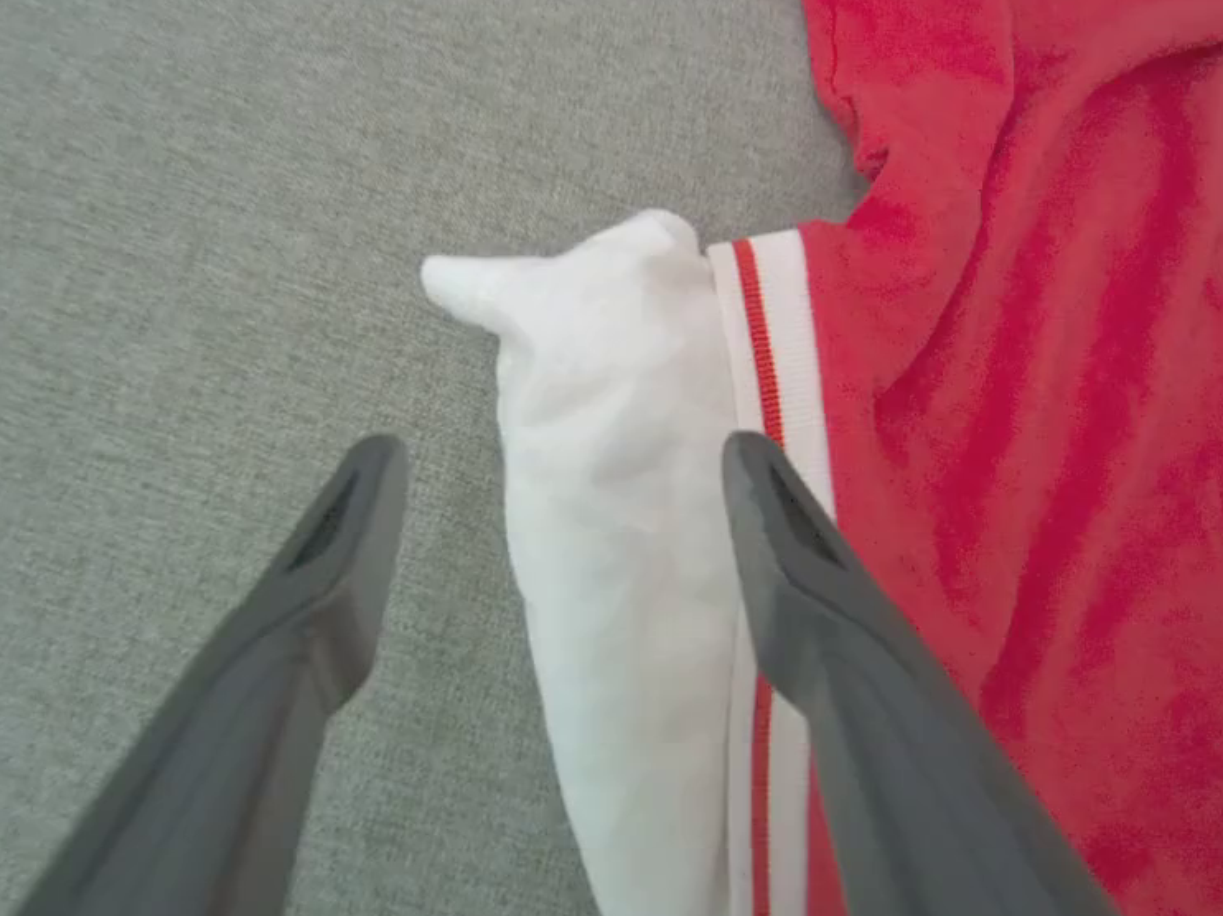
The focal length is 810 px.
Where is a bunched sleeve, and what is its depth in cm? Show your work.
Pixel: (600, 462)
Edge pixels: (560, 253), (726, 857)
Span in pixels = sqrt((726 - 560)^2 + (857 - 253)^2) = 626 px
Real span ≈ 10.5 cm
Distance = focal length * real span / span in pixels = 810 * 10.5 / 626 = 13.6 cm
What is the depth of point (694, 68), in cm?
20.4
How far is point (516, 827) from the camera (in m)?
0.139
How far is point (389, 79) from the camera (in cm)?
18.0
